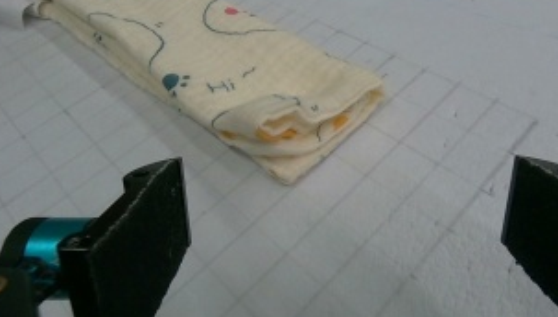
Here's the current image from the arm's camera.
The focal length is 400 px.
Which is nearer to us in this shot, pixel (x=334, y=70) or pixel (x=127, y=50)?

pixel (x=334, y=70)

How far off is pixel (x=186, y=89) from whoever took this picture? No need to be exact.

19 cm

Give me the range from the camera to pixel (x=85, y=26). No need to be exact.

26 cm

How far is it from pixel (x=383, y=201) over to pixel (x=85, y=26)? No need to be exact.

22 cm

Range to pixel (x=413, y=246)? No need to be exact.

15 cm

